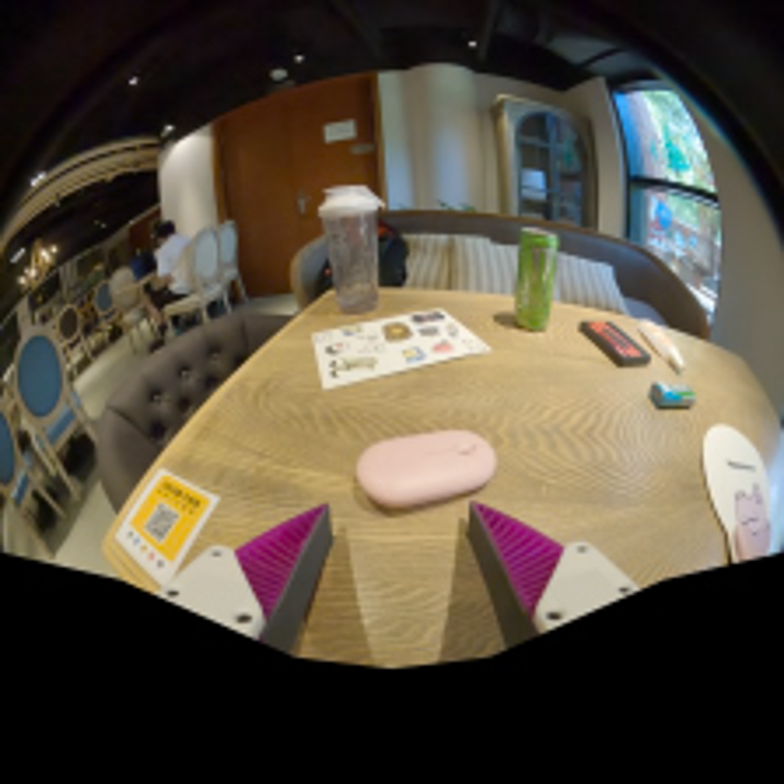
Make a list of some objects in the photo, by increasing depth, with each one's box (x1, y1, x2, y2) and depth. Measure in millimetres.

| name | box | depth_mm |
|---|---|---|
| yellow QR code card | [116, 469, 220, 584] | 203 |
| pink oval case | [357, 430, 497, 508] | 216 |
| green can | [514, 228, 560, 332] | 363 |
| clear plastic cup | [318, 186, 382, 315] | 403 |
| white sticker sheet | [312, 308, 490, 388] | 405 |
| gray tufted armchair | [98, 312, 290, 511] | 555 |
| striped cushion | [553, 252, 630, 315] | 1015 |
| striped cushion | [452, 234, 518, 294] | 1087 |
| striped cushion | [402, 234, 452, 290] | 1267 |
| blue white chair | [164, 228, 231, 326] | 2067 |
| blue white chair | [217, 220, 248, 301] | 2317 |

